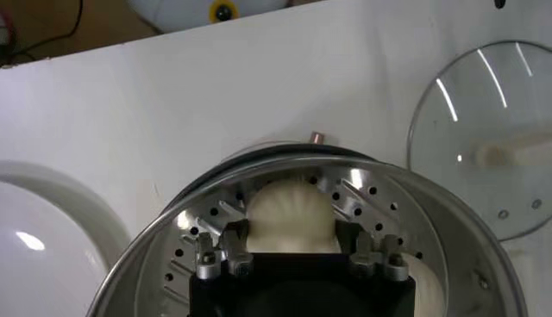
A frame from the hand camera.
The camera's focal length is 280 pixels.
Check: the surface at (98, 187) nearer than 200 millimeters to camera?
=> No
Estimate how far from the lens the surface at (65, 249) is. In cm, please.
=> 35.0 centimeters or so.
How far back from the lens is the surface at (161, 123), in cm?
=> About 35.8 centimeters from the camera.
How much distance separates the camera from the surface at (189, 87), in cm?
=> Around 35.6 centimeters.
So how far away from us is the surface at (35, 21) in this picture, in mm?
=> Roughly 1026 millimeters from the viewpoint.
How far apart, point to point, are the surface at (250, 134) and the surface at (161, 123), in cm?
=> I'd say 11.3 centimeters.
